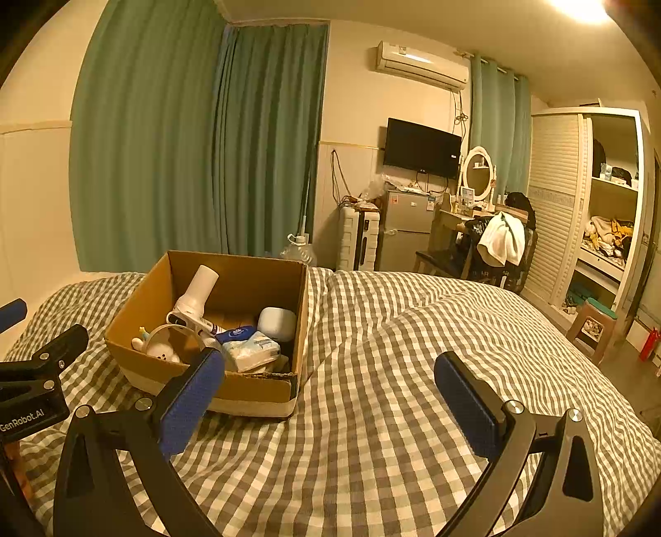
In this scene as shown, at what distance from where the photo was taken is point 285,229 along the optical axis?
2324 millimetres

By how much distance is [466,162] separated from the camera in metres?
2.002

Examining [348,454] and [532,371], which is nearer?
[348,454]

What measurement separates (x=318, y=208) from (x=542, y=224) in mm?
2337

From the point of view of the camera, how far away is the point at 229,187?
210.2 centimetres

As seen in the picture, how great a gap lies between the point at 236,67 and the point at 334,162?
138.1 cm

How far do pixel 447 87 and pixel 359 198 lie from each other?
1.513m

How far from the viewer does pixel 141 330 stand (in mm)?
246

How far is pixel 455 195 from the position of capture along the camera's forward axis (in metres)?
2.108

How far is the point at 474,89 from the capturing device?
173.8cm

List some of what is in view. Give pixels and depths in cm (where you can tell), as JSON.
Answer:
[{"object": "box", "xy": [301, 312], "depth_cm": 28.2}, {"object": "stool", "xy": [591, 326]}, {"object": "small white toy", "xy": [165, 351], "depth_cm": 26.2}]

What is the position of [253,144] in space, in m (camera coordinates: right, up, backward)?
(-0.687, 1.190, -1.992)

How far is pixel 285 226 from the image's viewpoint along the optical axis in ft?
7.602

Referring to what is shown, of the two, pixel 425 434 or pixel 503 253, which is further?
pixel 503 253

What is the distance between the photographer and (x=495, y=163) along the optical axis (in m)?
2.013

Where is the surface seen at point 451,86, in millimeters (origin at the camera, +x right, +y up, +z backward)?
(1168, 1842, -1740)

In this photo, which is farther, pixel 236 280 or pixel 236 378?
pixel 236 280

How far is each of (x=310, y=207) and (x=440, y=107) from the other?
1.616 m
